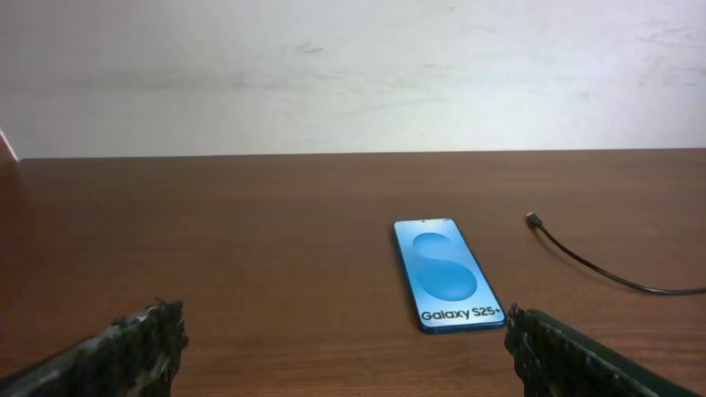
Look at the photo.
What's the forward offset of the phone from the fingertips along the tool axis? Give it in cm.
17.1
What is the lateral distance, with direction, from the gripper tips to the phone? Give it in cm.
right by 9.1
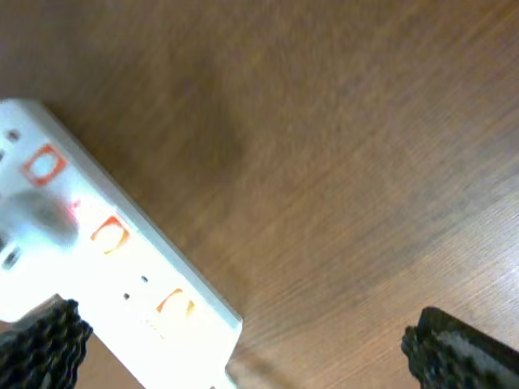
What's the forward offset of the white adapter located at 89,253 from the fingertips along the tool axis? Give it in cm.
9.4
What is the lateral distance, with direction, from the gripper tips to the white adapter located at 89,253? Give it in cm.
left by 9.2
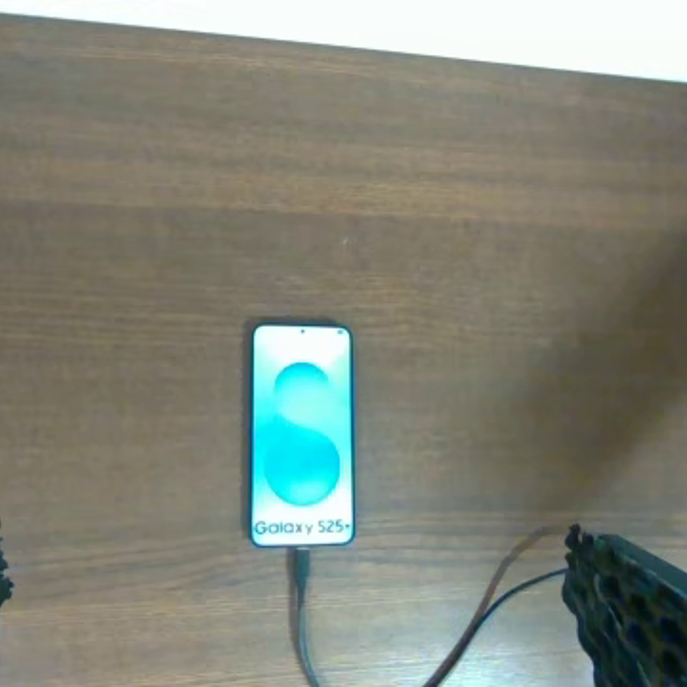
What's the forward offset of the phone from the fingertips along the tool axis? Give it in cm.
30.5
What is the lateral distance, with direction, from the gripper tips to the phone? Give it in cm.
right by 0.4
